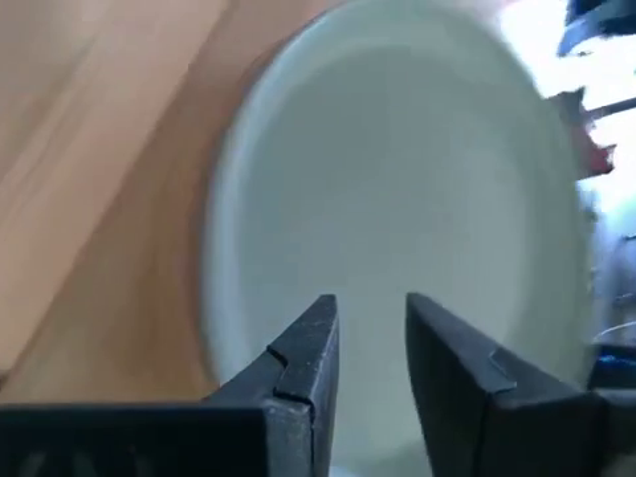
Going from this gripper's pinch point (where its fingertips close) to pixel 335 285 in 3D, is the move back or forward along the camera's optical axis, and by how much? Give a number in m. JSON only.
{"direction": "forward", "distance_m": 0.042}

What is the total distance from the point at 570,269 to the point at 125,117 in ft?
0.88

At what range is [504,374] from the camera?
0.212 ft

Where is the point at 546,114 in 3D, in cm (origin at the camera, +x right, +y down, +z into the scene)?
(10.5, -5.7, 19.2)

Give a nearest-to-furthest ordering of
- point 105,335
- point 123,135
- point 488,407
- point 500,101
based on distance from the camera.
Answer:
point 488,407, point 105,335, point 500,101, point 123,135

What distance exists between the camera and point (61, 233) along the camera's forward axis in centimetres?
24.7

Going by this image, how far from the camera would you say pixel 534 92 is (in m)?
0.19

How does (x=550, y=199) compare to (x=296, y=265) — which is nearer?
(x=296, y=265)

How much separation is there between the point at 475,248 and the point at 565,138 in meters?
0.07

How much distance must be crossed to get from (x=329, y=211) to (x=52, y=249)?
18.0 cm

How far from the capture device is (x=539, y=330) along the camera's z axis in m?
0.20

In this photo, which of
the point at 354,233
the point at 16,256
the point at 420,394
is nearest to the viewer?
the point at 420,394

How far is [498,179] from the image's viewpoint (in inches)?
7.78

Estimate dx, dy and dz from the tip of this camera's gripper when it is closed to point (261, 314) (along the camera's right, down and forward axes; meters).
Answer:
(-0.031, 0.003, 0.018)

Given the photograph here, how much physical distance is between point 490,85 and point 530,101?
0.02 meters

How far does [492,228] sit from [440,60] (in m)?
0.08

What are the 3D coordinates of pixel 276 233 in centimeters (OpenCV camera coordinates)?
(-1.3, -0.1, 13.3)

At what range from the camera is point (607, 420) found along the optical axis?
0.04 metres

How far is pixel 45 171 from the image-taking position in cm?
24.5

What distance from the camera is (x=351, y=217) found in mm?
157

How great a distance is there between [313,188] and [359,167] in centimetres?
2.4

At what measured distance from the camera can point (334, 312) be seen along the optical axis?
0.304 ft

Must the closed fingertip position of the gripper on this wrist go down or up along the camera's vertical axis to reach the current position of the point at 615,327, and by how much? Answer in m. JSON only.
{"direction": "down", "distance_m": 0.583}

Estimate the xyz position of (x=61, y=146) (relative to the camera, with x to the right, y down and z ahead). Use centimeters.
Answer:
(-14.7, -5.3, 25.1)

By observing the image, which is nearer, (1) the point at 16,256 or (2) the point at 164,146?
(2) the point at 164,146

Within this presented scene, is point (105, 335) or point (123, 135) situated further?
point (123, 135)

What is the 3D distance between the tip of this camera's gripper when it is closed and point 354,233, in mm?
53
